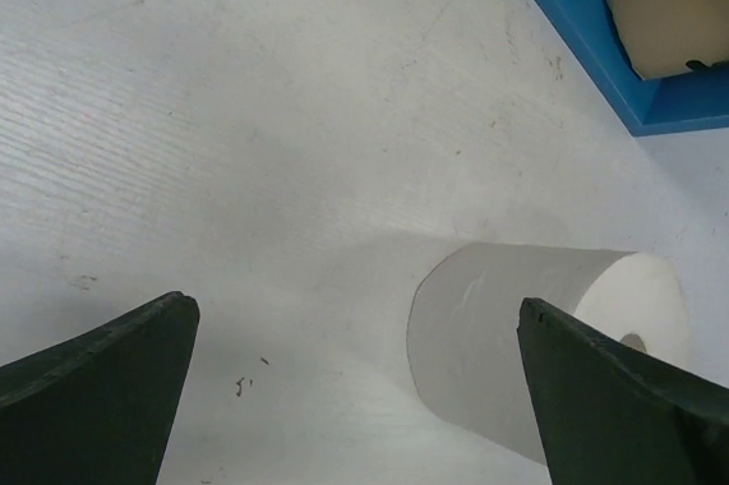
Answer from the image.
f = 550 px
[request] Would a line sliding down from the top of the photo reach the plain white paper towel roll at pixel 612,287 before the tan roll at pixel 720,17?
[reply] no
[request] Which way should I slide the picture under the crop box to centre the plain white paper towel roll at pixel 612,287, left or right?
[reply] left
